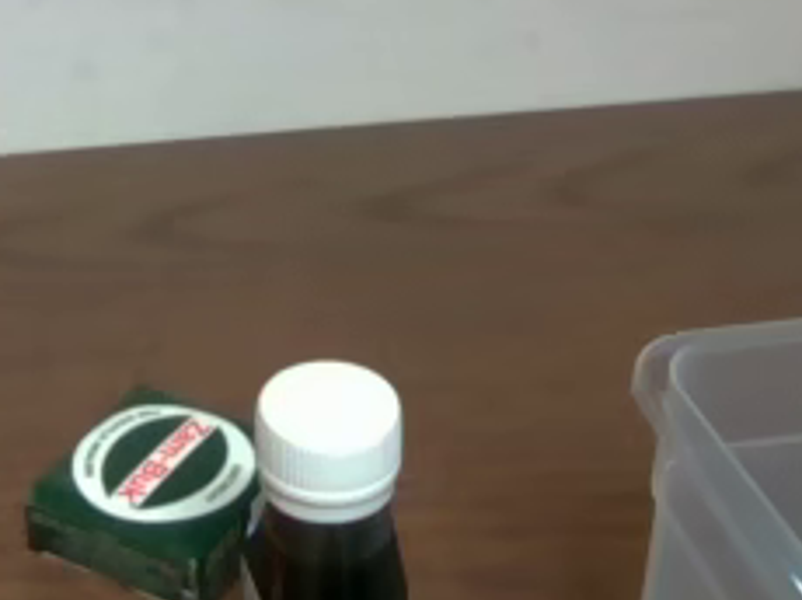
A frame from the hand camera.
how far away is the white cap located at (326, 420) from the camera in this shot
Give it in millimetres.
It's about 225 millimetres away.

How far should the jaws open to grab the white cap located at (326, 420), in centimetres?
Around 2.8 centimetres across.

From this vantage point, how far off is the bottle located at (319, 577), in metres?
0.234 metres.

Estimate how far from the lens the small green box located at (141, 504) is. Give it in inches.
The depth is 13.2 inches.

